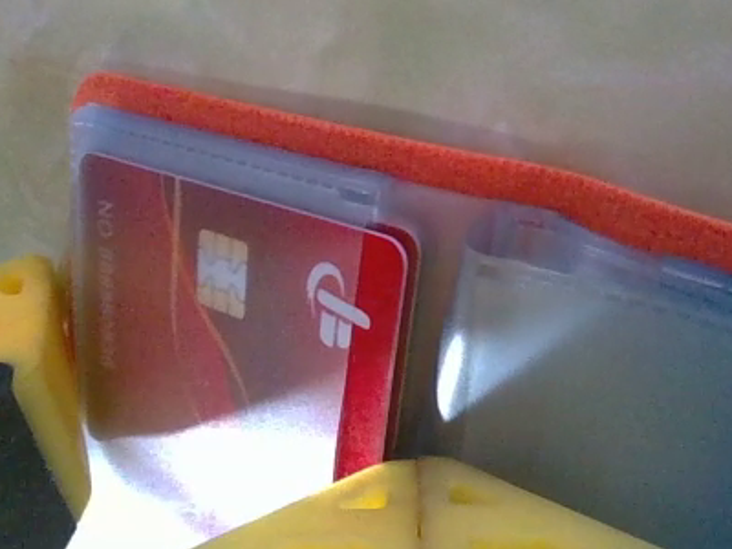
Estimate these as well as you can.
Determine the distance from the spot at (366,52) to the spot at (524,43). Answer in cm. Answer in a sentence.
Answer: A string stretched from the spot at (366,52) to the spot at (524,43) would measure 2.0 centimetres.
depth from camera for the spot at (588,161)
Answer in cm. Answer in a sentence.
Answer: The distance from the camera to the spot at (588,161) is 7.9 centimetres.
What distance is there between the spot at (438,304) and the spot at (306,419) (cm)? Answer in a sentence.
Answer: The direct distance between the spot at (438,304) and the spot at (306,419) works out to 2.6 centimetres.
How far away from the viewer does the spot at (524,43) sit (cm)? Answer in a sentence.
Answer: The distance from the camera to the spot at (524,43) is 7.8 centimetres.
Kindly provide the distance between the spot at (172,482) and the spot at (319,452). Answer in cm. Answer in a sentence.
Answer: distance from the spot at (172,482) to the spot at (319,452) is roughly 3.3 centimetres
How much further from the lens than the spot at (366,52) is the spot at (172,482) (cm)? Answer in a sentence.
Answer: Subtracting the depth of the spot at (366,52) from that of the spot at (172,482) gives 3.5 centimetres.
